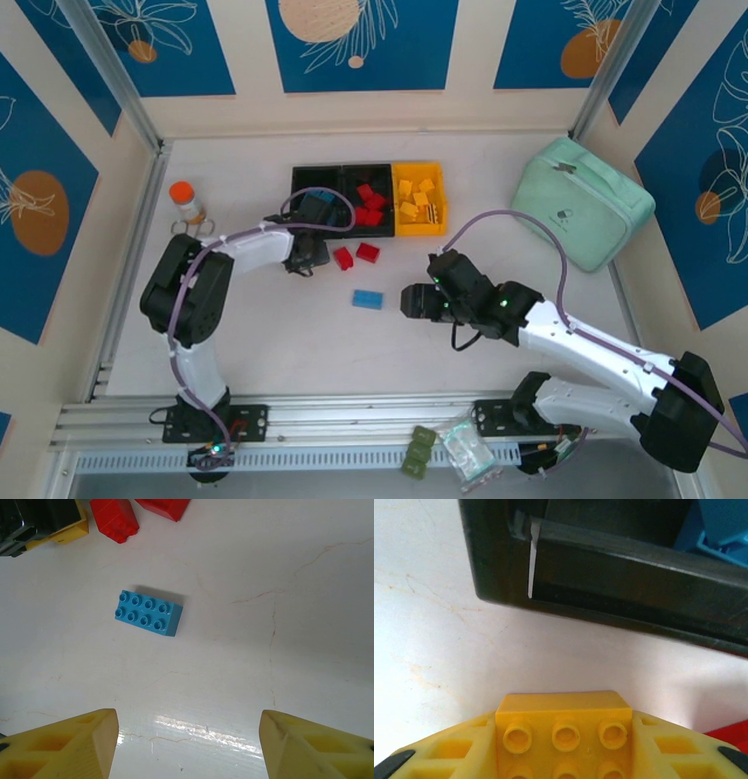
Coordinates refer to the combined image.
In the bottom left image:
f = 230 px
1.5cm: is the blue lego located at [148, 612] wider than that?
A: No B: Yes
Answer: B
